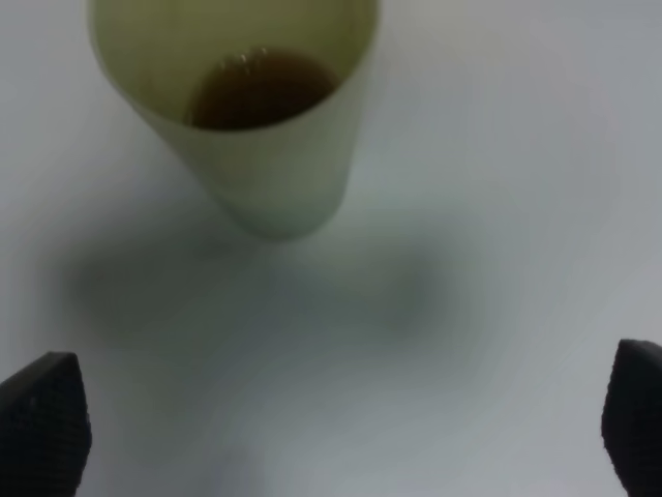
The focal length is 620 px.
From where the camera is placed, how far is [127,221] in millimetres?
243

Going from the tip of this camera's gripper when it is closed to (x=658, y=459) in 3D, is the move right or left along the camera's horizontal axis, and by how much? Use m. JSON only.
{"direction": "right", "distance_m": 0.050}

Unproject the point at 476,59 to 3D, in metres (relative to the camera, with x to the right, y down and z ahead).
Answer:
(0.062, -0.080, 0.262)

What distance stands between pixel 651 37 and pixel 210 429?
0.238 metres

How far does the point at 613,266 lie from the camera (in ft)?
0.765

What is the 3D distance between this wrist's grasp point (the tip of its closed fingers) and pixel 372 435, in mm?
103

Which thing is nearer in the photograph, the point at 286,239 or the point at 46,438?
the point at 46,438

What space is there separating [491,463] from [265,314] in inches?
3.71

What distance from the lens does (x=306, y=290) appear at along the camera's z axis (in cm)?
23.4

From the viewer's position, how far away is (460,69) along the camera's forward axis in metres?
0.261

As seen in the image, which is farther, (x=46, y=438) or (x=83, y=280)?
(x=83, y=280)

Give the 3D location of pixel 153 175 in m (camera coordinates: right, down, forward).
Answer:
(-0.070, -0.031, 0.252)

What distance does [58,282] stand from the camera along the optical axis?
0.782 feet

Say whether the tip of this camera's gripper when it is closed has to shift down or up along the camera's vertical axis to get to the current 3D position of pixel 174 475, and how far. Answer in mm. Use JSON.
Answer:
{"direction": "down", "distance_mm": 45}

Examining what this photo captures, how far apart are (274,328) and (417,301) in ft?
0.176

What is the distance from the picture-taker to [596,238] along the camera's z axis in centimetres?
23.7

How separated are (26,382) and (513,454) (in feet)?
0.538

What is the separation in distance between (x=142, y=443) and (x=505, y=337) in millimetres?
133

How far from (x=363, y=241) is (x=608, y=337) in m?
0.094

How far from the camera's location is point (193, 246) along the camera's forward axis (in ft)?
0.785

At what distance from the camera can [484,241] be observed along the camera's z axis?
237mm

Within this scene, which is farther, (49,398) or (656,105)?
(656,105)

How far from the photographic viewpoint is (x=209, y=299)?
0.765 feet

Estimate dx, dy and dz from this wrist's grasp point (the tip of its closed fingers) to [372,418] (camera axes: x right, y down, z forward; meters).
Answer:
(0.011, 0.027, 0.099)

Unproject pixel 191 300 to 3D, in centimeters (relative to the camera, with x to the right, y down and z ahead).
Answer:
(-5.1, 1.8, 23.4)
